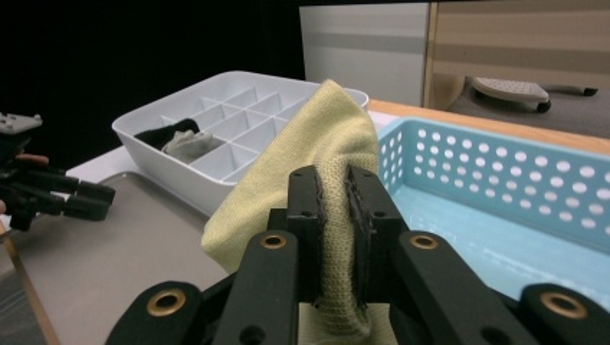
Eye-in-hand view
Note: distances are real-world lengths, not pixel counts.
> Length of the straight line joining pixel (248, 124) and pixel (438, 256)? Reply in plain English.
0.45 metres
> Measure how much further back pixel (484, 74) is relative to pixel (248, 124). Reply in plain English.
Something like 0.84 metres.
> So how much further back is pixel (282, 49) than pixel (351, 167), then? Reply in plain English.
1.50 metres behind.
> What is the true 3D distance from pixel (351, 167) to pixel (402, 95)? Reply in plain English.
About 1.61 metres apart.
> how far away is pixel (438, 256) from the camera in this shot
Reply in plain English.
Maybe 0.06 metres.
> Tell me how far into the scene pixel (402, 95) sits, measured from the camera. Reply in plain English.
I'd estimate 1.60 metres.
